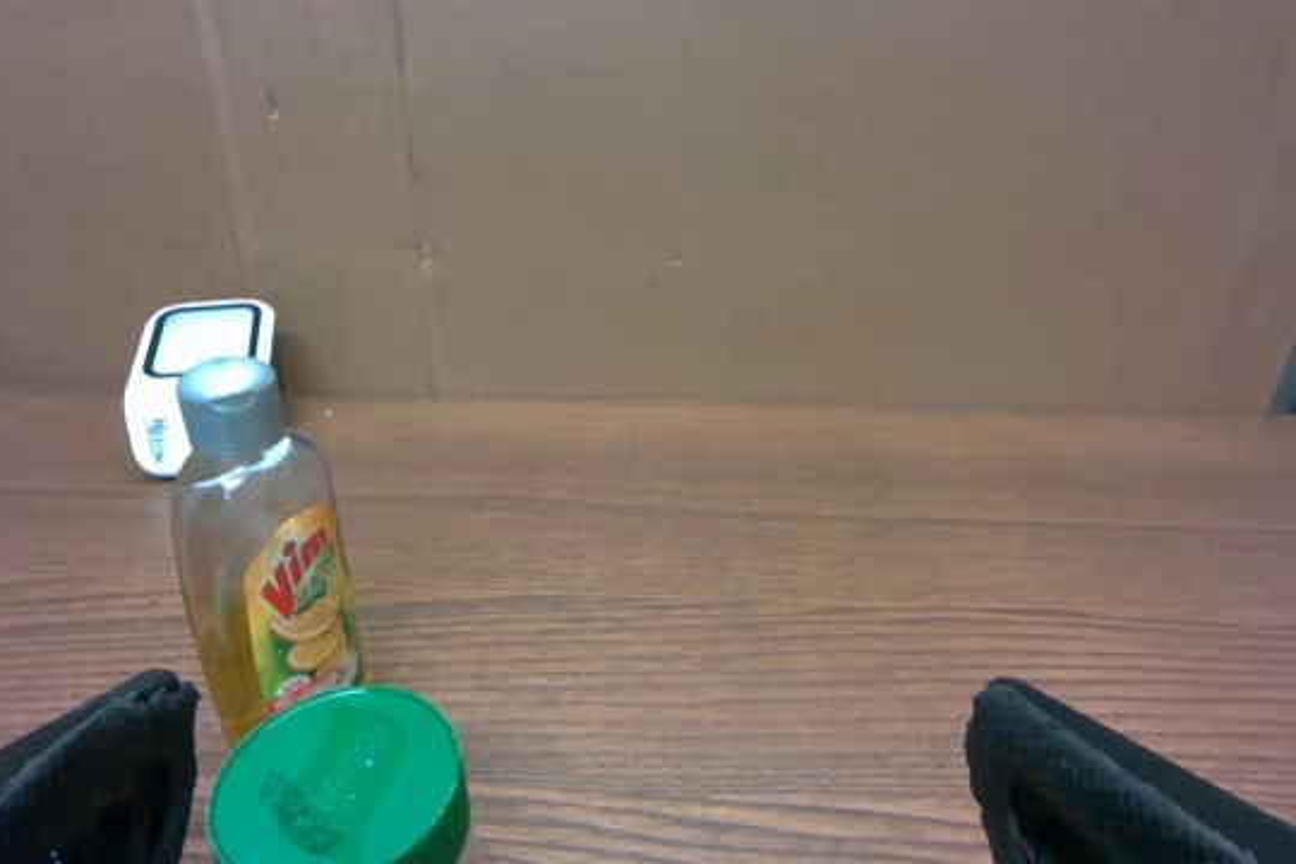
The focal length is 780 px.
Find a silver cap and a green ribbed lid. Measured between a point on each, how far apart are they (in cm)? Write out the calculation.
Silver cap: at (229, 387), depth ≈ 25.1 cm
Green ribbed lid: at (342, 783), depth ≈ 20.6 cm
Difference across the image ≈ 11.9 cm
Depth difference = 25.1 − 20.6 = 4.5 cm
Total distance = √(difference across the image² + depth difference²) = √(11.9² + 4.5²) = 12.7 cm
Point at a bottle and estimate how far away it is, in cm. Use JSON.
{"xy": [255, 514], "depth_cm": 26.2}
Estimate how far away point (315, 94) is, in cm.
55.2
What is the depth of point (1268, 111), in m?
0.506
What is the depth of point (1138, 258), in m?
0.555
